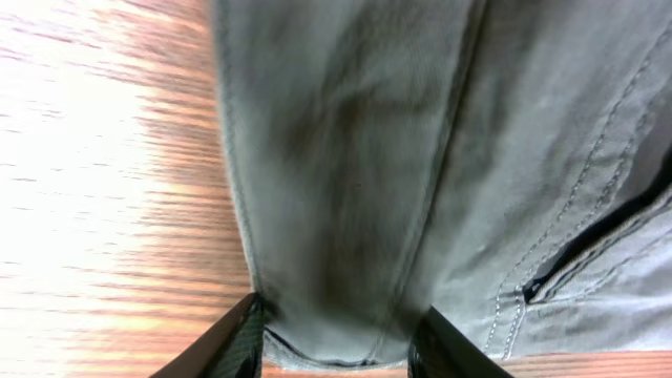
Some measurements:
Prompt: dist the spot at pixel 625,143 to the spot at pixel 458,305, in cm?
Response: 7 cm.

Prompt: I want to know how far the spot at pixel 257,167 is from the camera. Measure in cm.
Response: 8 cm.

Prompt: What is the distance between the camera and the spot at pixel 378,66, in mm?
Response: 69 mm.

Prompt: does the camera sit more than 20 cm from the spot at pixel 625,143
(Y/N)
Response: N.

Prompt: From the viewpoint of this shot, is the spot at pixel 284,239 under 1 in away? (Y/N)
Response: N.

